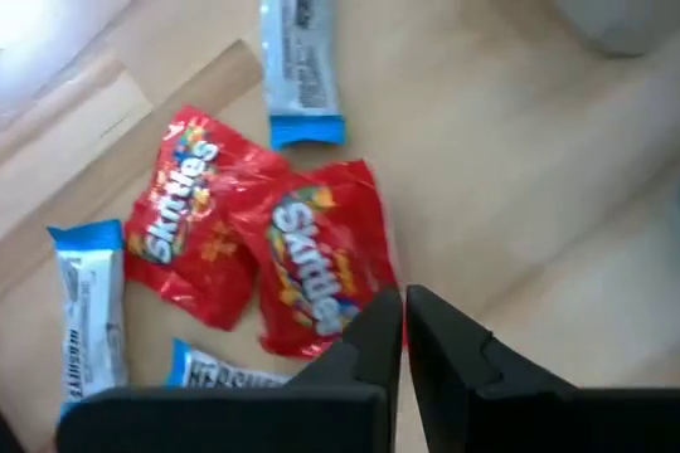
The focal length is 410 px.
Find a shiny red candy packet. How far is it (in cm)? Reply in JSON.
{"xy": [188, 257], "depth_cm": 17.6}
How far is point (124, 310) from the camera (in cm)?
18.8
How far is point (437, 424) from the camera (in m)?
0.07
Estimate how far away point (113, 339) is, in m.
0.18
